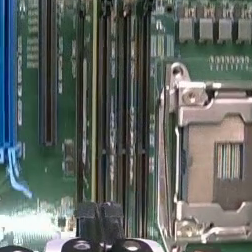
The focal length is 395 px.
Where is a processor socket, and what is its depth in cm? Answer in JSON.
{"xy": [227, 159], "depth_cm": 20.7}
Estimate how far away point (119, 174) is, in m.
0.203
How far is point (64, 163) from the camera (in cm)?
20.3
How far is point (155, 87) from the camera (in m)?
0.204
